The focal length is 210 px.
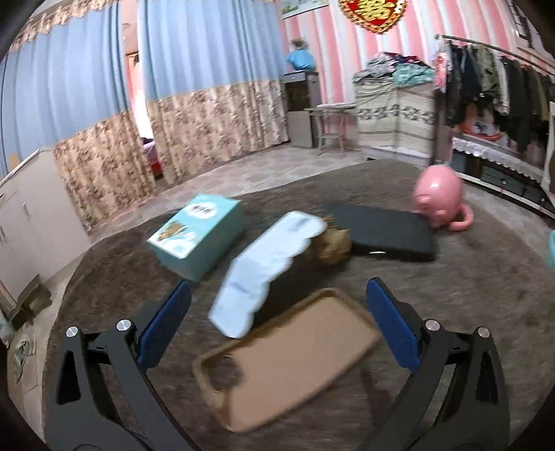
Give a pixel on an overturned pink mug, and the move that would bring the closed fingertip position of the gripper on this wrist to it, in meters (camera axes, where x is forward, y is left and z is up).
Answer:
[441, 198], offset (0.089, -0.214, 0.064)

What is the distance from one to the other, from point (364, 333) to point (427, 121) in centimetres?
194.5

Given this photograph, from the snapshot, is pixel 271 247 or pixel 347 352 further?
pixel 271 247

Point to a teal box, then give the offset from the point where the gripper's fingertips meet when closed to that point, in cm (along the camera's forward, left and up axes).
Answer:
[198, 236], offset (9.6, 8.7, 1.8)

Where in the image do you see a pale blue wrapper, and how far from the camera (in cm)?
[267,267], 17.3 cm

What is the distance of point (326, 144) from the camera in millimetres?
2568

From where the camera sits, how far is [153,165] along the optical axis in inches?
80.00

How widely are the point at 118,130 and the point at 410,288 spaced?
225.7 cm

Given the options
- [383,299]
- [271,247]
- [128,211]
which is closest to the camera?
[383,299]

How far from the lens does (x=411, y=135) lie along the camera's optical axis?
151.7 centimetres

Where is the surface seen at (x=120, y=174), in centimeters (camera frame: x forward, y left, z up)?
(163.2, 151.4, 45.0)

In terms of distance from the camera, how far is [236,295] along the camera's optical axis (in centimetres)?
17.4

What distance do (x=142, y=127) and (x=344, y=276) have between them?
7.695 feet

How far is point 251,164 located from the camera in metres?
2.293

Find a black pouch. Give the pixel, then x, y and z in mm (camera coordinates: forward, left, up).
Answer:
(385, 232), at (235, -130, -14)

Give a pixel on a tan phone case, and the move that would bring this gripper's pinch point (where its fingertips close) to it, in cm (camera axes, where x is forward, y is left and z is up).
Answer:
(288, 361), offset (1.4, -0.9, -7.7)

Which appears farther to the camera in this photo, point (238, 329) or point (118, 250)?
point (118, 250)

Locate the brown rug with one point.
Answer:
(486, 295)

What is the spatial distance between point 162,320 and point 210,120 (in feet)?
8.149

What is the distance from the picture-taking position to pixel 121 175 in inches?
64.56

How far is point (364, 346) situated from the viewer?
140mm

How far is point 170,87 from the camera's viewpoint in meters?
1.680

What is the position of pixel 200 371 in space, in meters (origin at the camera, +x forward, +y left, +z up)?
(0.136, 0.063, -0.124)
